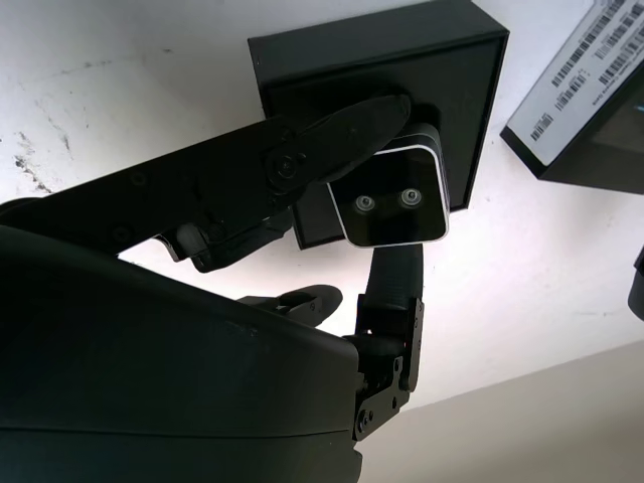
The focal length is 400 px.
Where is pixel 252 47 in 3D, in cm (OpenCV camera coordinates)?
(-2.9, -7.2, 14.6)

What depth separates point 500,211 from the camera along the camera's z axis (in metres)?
0.281

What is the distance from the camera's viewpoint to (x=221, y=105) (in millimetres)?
168

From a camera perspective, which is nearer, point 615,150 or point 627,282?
point 615,150

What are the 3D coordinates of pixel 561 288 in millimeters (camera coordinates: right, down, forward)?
(249, 50, 423)

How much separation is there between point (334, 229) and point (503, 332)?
0.388 metres

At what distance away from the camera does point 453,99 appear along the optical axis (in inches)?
5.83

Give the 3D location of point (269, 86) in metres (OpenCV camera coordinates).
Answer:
(-0.020, -0.051, 0.128)

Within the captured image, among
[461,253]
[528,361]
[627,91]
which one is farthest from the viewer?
[528,361]

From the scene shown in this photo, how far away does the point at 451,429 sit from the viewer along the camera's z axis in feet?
3.104

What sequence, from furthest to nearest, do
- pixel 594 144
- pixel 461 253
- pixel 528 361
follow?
pixel 528 361
pixel 461 253
pixel 594 144

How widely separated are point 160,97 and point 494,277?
12.27 inches

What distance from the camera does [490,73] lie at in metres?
0.143

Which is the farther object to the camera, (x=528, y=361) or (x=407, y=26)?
(x=528, y=361)

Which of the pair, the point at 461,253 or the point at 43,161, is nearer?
the point at 43,161

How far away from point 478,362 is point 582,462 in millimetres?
599

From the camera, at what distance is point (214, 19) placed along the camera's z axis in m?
0.143

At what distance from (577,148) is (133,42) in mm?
196

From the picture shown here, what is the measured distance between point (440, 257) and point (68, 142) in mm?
249

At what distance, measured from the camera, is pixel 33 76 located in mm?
142

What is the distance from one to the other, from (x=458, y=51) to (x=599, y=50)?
85 mm

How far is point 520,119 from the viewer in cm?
20.7

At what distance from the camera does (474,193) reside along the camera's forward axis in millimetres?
258
